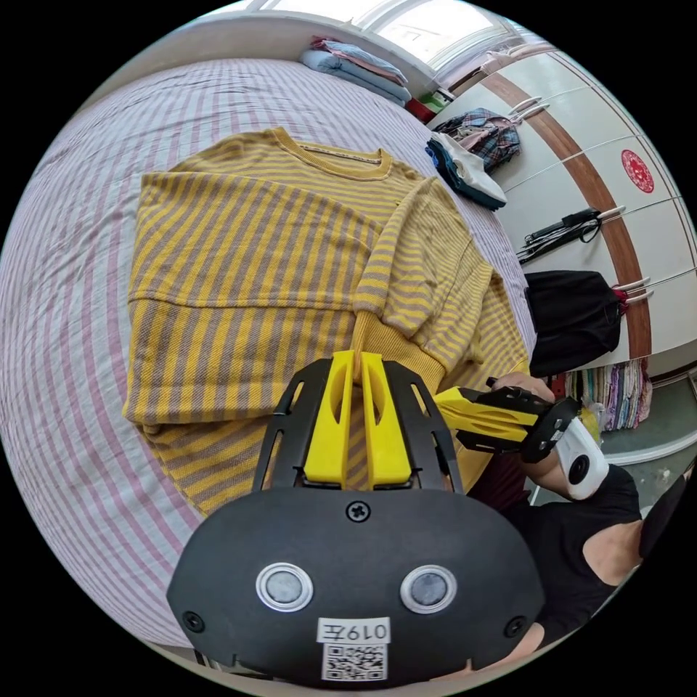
In camera coordinates, the spot at 527,305 has a depth of 64.4cm.
The spot at 233,273 is at a depth of 15.7cm.
Along the camera's viewing axis, the spot at 373,236 is 24.3cm out.
From the lens, the spot at 424,289 is about 24.1cm away.
The camera's distance to the spot at 289,449 comes out to 6.8cm.
The spot at 424,289 and the spot at 233,273 sit about 21.4cm from each other.
